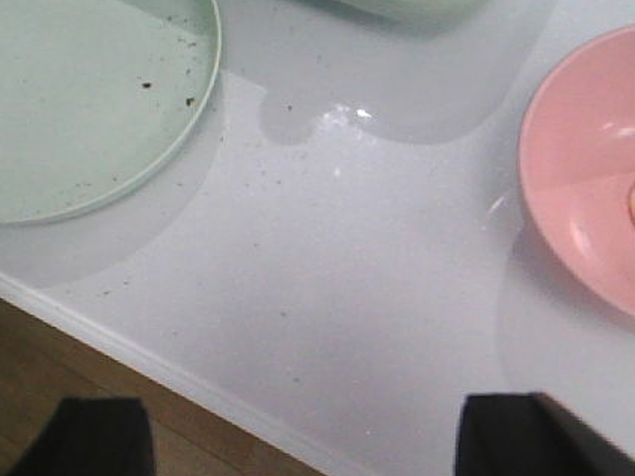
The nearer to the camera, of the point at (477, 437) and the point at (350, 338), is the point at (477, 437).
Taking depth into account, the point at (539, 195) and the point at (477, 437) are 228 mm apart.
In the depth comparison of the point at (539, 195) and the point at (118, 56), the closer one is the point at (539, 195).
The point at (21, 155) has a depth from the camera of 354 mm.
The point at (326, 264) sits 333 mm from the camera.
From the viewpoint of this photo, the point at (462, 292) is 327 mm away.
